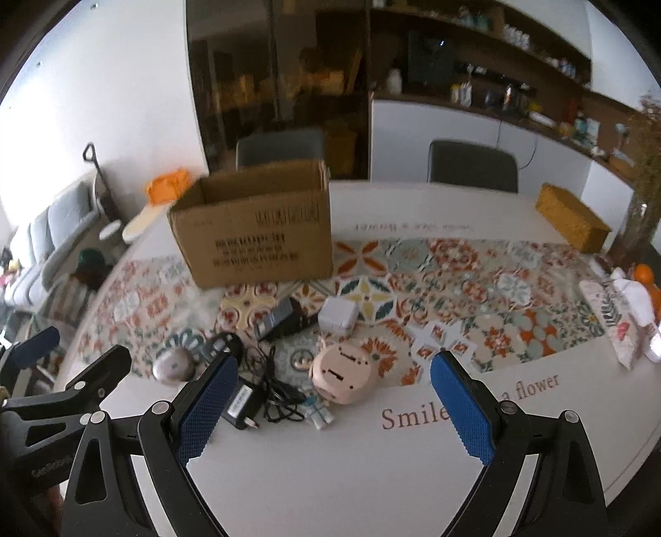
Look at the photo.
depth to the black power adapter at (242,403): 9.1 in
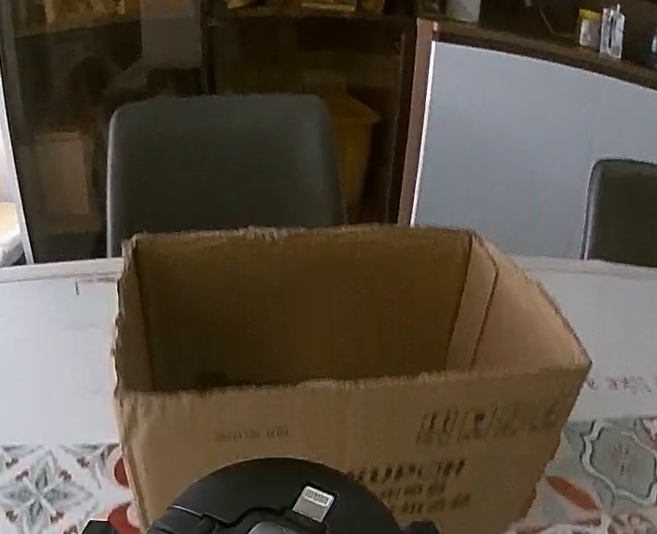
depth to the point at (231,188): 36.1 in
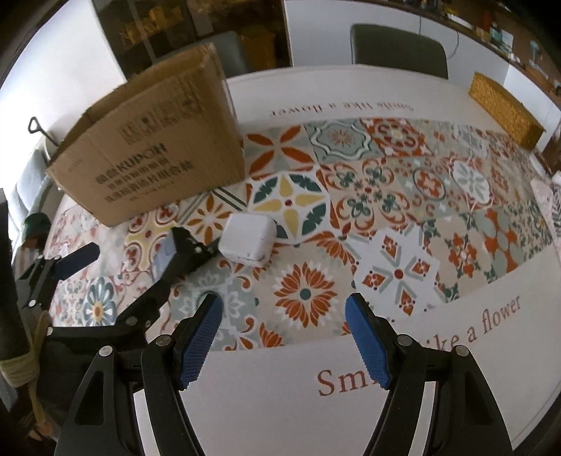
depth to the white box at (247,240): 7.2 in
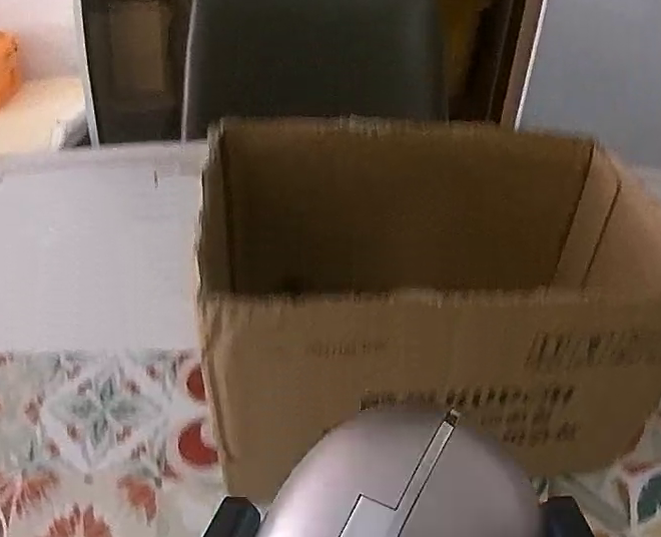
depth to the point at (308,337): 9.1 in
